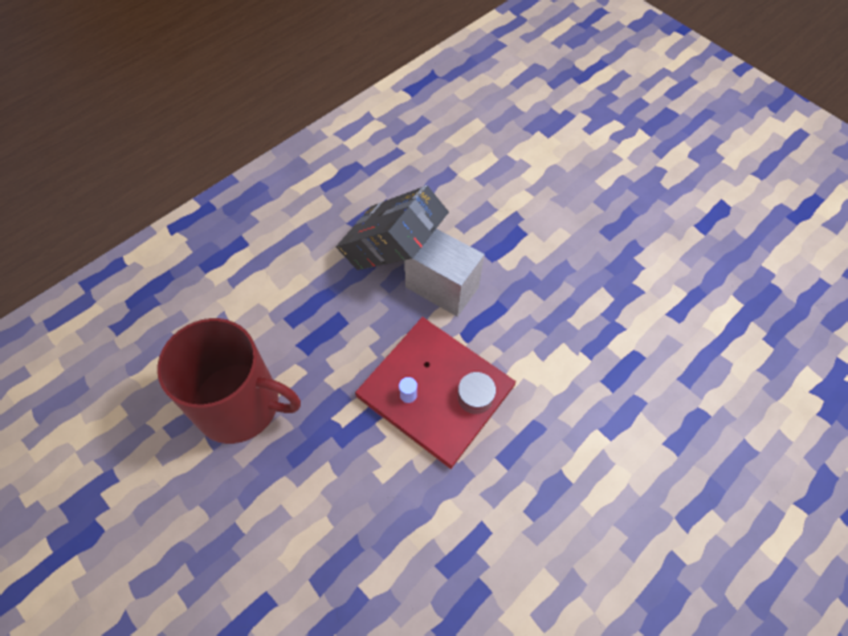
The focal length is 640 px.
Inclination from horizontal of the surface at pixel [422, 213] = 41 degrees
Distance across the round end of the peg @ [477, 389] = 3.7cm
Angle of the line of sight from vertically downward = 28 degrees
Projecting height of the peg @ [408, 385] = 2.6cm
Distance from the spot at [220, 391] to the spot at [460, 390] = 25.4cm
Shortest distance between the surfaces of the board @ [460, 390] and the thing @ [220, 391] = 6.2cm
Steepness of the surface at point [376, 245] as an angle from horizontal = 90 degrees
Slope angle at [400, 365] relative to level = 0 degrees
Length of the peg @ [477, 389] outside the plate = 2.2cm
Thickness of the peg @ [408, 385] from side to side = 1.7cm
